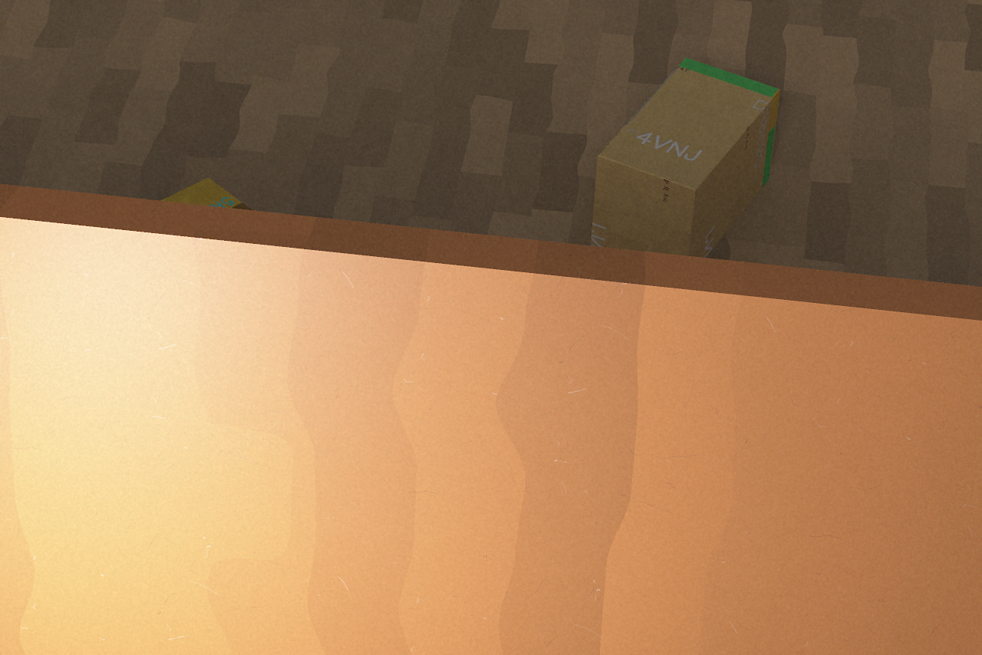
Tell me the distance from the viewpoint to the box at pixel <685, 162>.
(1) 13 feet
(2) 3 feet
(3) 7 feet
(3)
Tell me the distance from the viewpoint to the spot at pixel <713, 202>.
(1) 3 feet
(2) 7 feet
(2)
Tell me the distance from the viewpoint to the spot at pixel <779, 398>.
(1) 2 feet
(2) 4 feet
(2)
